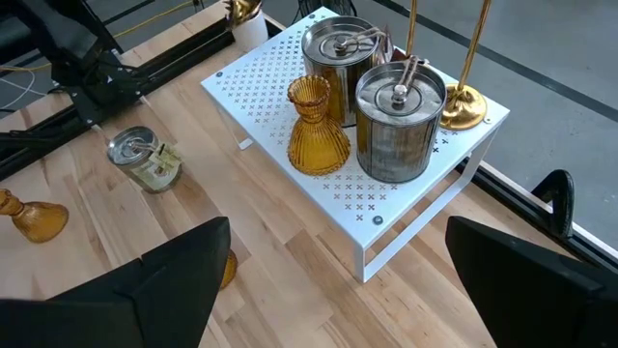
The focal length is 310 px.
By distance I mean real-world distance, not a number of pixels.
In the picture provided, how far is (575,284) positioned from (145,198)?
58.8 centimetres

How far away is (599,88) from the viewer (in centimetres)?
155.1

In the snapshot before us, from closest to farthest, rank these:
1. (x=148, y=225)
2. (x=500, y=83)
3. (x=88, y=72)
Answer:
(x=148, y=225), (x=88, y=72), (x=500, y=83)

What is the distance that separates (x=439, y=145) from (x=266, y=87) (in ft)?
0.751

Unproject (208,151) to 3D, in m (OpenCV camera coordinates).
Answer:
(-0.194, -0.043, 0.576)

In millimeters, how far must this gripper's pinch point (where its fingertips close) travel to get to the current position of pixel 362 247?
192

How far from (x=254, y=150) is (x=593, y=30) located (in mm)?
2217

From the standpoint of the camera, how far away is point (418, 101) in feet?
0.854

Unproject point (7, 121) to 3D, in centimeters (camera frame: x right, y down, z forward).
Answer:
(-68.6, -12.0, 69.7)

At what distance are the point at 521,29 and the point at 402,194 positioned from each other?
2122 mm

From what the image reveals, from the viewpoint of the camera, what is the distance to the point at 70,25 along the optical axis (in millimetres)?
528

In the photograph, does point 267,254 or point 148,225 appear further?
point 148,225

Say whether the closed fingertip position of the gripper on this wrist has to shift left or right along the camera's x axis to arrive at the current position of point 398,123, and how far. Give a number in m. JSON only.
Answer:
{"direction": "right", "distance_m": 0.057}

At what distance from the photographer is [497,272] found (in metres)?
0.082

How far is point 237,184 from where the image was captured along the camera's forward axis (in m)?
0.529

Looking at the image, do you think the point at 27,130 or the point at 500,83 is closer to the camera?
the point at 27,130

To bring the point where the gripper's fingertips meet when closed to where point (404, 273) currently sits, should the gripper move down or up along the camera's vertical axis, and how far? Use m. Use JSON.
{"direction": "down", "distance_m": 0.112}

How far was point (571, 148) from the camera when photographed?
1.399 metres

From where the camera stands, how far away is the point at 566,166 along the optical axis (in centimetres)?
135.6

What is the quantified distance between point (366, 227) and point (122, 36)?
114.80 inches

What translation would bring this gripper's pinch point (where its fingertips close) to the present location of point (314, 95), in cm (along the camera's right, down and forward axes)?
(-1.0, -8.9, 17.0)

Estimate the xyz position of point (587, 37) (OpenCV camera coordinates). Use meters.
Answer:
(1.537, -0.771, 1.747)

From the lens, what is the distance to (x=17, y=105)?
206.8 centimetres

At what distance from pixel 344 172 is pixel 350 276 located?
0.556ft

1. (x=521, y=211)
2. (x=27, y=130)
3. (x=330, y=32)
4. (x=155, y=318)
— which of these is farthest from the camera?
(x=27, y=130)

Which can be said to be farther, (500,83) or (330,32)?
(500,83)

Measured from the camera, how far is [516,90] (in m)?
1.619
